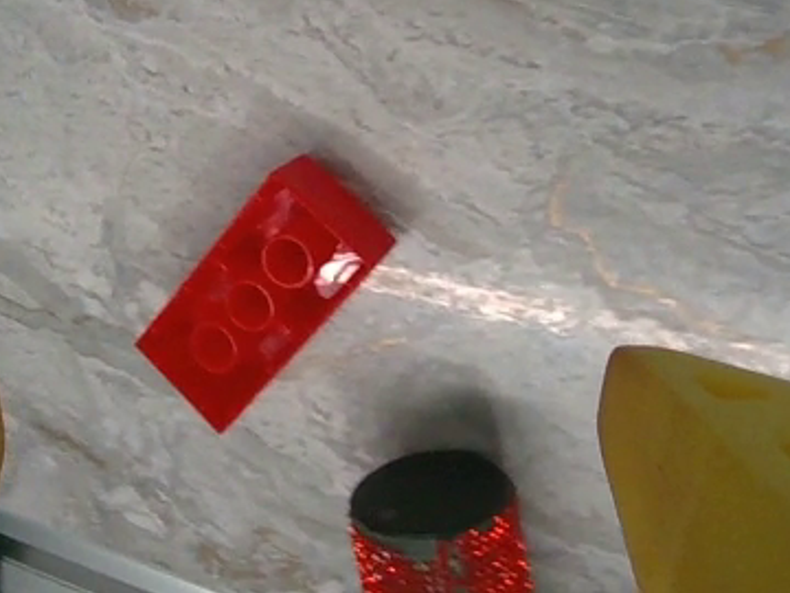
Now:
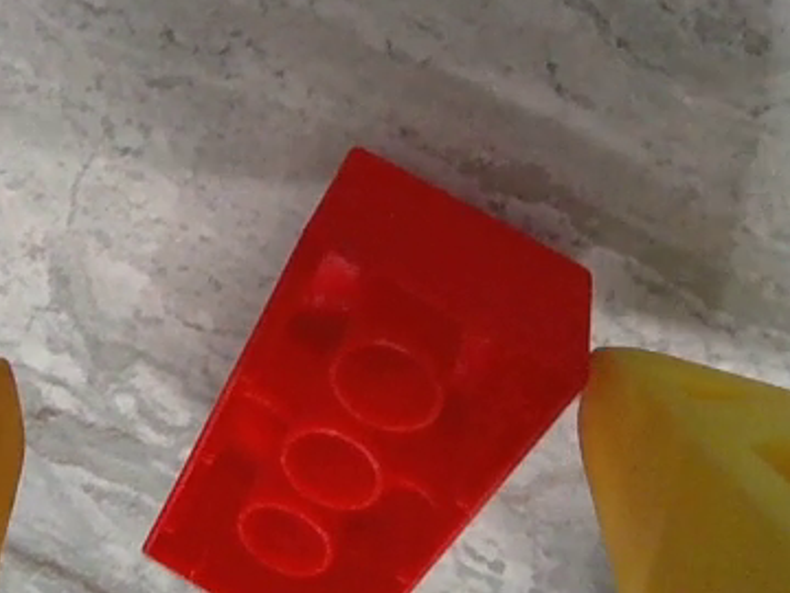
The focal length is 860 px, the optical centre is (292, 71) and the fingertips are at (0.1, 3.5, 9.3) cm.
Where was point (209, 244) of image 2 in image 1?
[191, 204]
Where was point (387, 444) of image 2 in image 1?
[280, 294]
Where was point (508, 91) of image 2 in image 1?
[335, 121]
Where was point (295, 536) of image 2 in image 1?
[219, 347]
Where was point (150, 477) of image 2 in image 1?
[138, 363]
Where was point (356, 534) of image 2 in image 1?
[250, 347]
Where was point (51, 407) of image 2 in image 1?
[88, 314]
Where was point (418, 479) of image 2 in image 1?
[289, 318]
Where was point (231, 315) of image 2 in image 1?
[196, 248]
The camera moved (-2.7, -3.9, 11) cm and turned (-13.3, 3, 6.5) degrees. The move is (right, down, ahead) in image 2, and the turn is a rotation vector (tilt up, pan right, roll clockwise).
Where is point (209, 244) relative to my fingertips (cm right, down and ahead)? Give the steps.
Same point in image 1: (191, 204)
Lens distortion: small
With the camera's turn undone = (191, 204) rotated by (13.3, -3, -6.5) degrees = (151, 17)
Parallax in y = 17 - 244 = -227 px
Pixels from centre = 17 - 71 = -54 px
Depth = (focal length * move down - pixels from centre * move ahead) / parallax = (860 * (-3.9) - (-54) * 11) / (-227) = (-3354 - (-594)) / (-227) = -2760 / (-227) = 12.2 cm
Right of the camera = (x - centre x) * depth / focal length = (209 - 292) * 12.2 / 860 = -1.2 cm
Down from the camera = (y - centre y) * depth / focal length = (244 - 71) * 12.2 / 860 = 2.5 cm
Offset = (right, down, depth) - fingertips = (-1.2, 2.5, 12.2) - (0.1, 3.5, 9.3) = (-1.3, -1.0, 2.9) cm
Between the fingers? no
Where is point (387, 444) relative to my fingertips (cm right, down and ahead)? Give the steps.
Same point in image 1: (280, 294)
Lens distortion: small
With the camera's turn undone = (280, 294) rotated by (13.3, -3, -6.5) degrees = (249, 93)
Parallax in y = 93 - 444 = -351 px
Pixels from centre = 93 - 71 = 22 px
Depth = (focal length * move down - pixels from centre * move ahead) / parallax = (860 * (-3.9) - 22 * 11) / (-351) = (-3354 - 242) / (-351) = -3596 / (-351) = 10.2 cm
Right of the camera = (x - centre x) * depth / focal length = (387 - 292) * 10.2 / 860 = 1.1 cm
Down from the camera = (y - centre y) * depth / focal length = (444 - 71) * 10.2 / 860 = 4.4 cm
Offset = (right, down, depth) - fingertips = (1.1, 4.4, 10.2) - (0.1, 3.5, 9.3) = (1.0, 0.9, 0.9) cm
Between the fingers? maybe
